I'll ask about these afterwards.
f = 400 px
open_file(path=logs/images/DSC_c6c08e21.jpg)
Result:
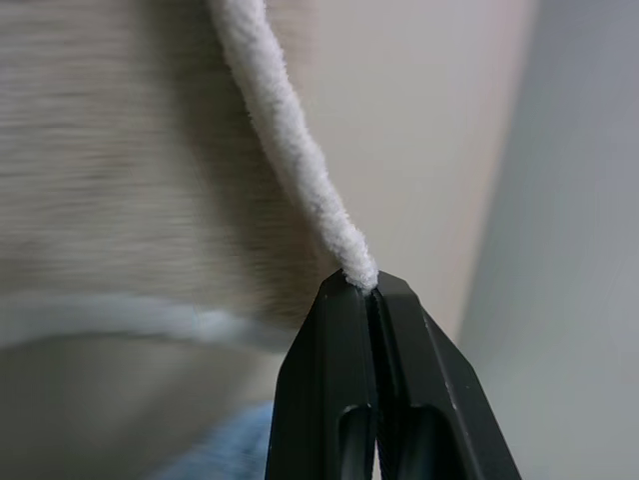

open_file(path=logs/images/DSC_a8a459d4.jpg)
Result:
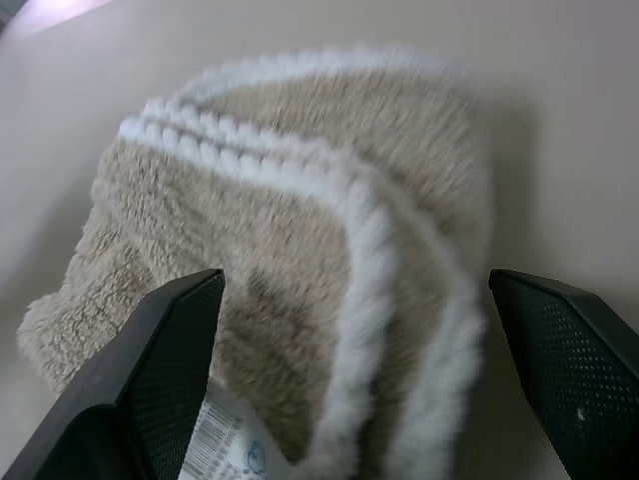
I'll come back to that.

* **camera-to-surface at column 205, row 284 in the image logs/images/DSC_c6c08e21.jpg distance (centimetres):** 9.4
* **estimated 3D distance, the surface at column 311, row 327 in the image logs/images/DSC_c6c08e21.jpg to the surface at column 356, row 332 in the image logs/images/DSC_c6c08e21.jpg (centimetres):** 0.8
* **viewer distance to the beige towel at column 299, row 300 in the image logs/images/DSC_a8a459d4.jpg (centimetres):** 9.9
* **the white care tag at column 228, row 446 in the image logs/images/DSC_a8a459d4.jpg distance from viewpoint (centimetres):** 8.9
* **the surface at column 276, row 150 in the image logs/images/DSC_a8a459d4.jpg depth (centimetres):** 11.2
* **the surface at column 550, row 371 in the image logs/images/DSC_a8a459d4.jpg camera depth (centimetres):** 7.5
